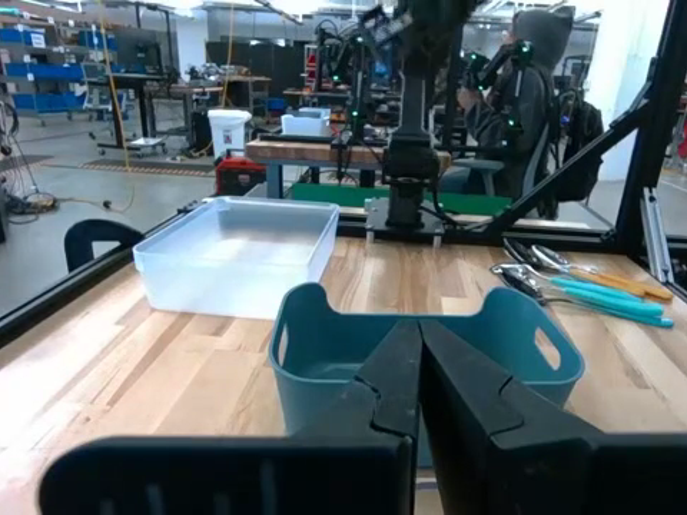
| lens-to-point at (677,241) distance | 2.4 ft |
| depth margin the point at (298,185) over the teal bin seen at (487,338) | 4.4 ft |
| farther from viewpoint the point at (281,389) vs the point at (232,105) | the point at (232,105) |
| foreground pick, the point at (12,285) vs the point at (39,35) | the point at (12,285) |
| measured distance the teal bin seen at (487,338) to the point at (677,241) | 1.8 ft |
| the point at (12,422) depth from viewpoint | 1.1 ft |
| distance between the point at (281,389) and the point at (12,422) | 0.7 ft |
